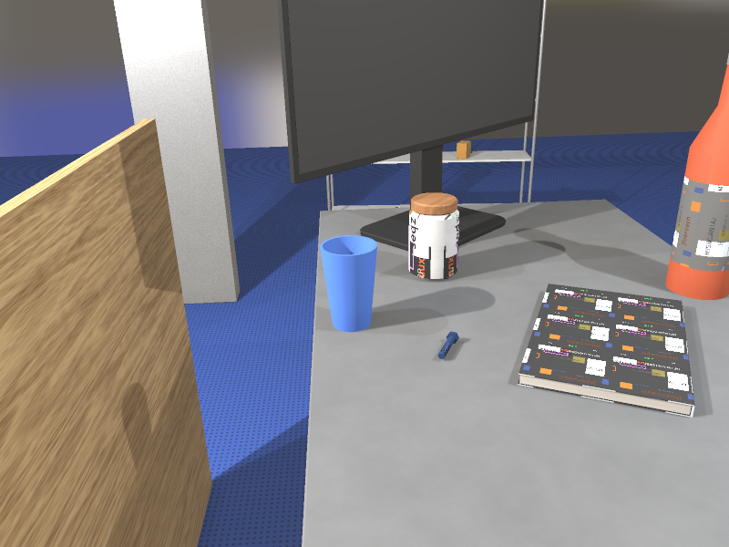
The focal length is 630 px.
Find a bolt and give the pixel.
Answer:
[448, 344]

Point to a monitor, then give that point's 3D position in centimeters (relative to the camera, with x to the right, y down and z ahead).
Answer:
(404,87), at (5.9, -27.6, 92.9)

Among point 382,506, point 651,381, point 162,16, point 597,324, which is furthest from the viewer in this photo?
point 162,16

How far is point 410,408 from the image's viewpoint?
0.603 meters

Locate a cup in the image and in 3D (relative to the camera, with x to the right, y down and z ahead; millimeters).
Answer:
[350, 280], at (-16, 8, 714)

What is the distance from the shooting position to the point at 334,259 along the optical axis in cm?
70.5

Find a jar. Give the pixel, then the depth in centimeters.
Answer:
(434,236), 84.6 centimeters

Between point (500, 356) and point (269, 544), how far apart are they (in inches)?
32.86

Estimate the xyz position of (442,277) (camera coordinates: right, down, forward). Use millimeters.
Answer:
(109, 6, 871)

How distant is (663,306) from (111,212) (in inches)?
29.35

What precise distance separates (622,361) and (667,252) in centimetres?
38.6

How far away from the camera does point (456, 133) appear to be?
105.0 cm

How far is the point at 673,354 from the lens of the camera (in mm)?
657

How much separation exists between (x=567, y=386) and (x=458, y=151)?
1908mm

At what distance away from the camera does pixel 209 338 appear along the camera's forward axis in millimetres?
2100

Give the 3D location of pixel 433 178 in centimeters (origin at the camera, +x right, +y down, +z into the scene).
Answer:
(11.6, -16.0, 105.3)

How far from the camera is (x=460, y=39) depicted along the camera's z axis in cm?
99.4

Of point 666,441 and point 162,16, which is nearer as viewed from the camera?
point 666,441

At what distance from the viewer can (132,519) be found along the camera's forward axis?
0.920 metres

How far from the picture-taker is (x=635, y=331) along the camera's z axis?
0.704 m

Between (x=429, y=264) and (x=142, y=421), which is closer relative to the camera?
(x=429, y=264)
